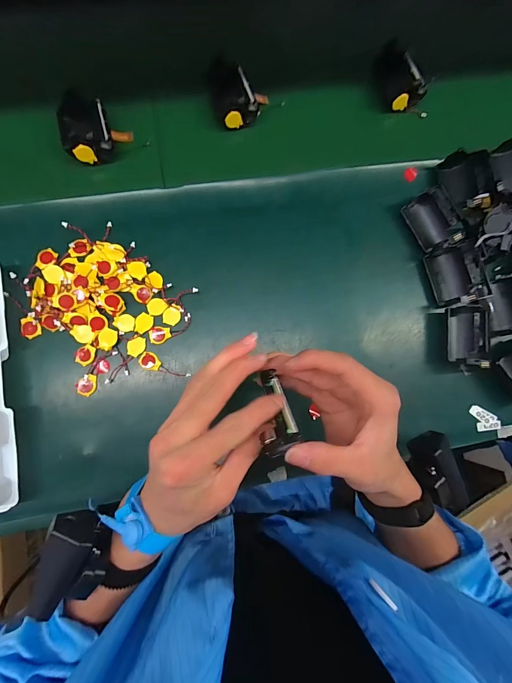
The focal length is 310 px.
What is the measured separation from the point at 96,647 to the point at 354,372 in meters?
0.260

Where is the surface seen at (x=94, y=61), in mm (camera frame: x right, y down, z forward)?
(-464, -805, 886)

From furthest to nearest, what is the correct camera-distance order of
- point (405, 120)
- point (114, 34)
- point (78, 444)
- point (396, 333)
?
point (114, 34) > point (405, 120) > point (396, 333) > point (78, 444)

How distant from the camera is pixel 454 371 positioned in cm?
38.8

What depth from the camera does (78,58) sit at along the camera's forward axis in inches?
33.98

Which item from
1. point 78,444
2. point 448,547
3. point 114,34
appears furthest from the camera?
point 114,34

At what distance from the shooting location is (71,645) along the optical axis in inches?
9.52

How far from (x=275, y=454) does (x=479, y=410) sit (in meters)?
0.301

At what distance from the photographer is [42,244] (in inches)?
14.17

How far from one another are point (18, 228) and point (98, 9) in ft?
2.880

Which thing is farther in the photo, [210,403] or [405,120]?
[405,120]

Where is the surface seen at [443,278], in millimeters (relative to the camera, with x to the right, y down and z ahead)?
(232, -79, 391)

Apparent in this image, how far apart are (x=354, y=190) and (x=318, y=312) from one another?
6.46 inches

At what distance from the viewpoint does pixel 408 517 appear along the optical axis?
0.290 metres

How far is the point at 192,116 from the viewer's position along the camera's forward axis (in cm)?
41.4

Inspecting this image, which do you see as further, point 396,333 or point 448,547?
point 396,333

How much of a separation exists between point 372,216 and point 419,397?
23.4 centimetres

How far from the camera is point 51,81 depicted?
0.868 m

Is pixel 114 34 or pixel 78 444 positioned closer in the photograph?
pixel 78 444

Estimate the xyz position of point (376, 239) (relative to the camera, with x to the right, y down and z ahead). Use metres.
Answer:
(0.153, -0.130, 0.398)

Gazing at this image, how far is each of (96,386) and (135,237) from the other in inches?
7.02

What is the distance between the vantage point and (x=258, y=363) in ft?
0.801

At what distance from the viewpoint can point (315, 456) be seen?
0.734ft
